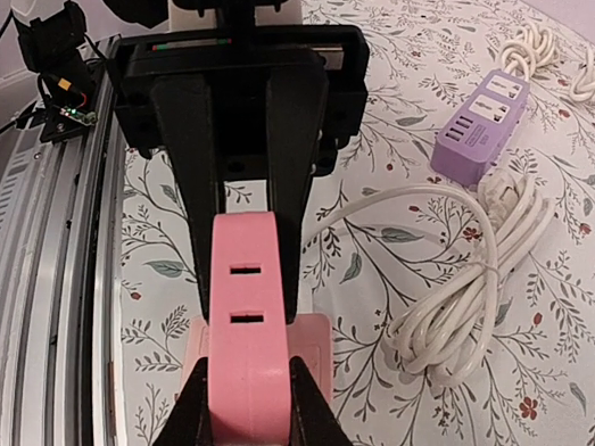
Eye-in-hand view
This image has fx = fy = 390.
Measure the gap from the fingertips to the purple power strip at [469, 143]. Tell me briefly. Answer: Roughly 10.7 inches.
